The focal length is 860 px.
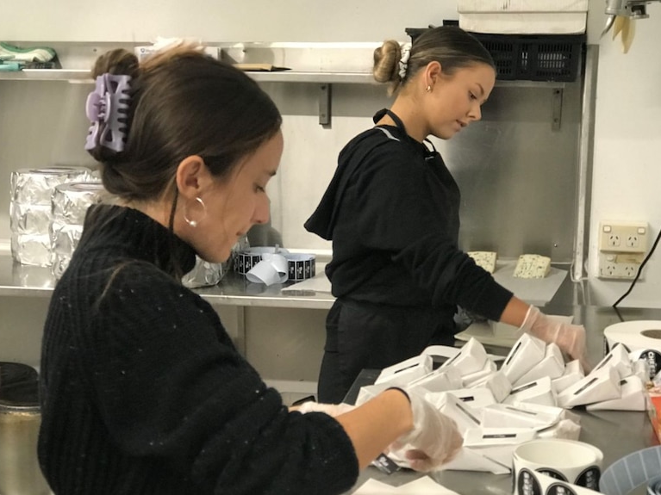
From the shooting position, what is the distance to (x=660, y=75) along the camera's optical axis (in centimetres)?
235

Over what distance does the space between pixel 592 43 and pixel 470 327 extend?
1056mm

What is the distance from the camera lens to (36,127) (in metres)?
2.73

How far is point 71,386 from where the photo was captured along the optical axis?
2.67 feet

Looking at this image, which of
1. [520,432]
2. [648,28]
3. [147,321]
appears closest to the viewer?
[147,321]

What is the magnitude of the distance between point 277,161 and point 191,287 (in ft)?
4.80

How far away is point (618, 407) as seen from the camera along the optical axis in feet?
4.06

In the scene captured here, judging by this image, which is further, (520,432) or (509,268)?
(509,268)

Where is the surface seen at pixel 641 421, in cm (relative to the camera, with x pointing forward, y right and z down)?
(121, 44, 24)

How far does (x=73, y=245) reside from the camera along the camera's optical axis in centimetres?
238

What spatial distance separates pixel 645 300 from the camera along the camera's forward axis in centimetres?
244

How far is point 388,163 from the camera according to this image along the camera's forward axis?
160 centimetres

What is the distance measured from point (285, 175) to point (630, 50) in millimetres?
1052

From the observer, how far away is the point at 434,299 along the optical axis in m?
1.59

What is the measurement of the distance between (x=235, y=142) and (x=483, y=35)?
154 centimetres

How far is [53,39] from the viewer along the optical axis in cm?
266

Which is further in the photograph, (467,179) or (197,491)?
(467,179)

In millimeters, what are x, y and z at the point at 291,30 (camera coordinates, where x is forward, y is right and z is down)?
(2566, -115, -646)

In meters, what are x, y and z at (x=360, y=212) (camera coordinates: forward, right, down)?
(1.62, 0.06, -0.07)

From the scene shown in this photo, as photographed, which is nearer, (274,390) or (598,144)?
(274,390)

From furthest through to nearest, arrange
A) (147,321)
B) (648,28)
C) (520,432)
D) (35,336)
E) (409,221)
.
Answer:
(35,336), (648,28), (409,221), (520,432), (147,321)

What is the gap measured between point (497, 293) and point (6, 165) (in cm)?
183

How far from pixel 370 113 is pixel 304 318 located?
0.67 m
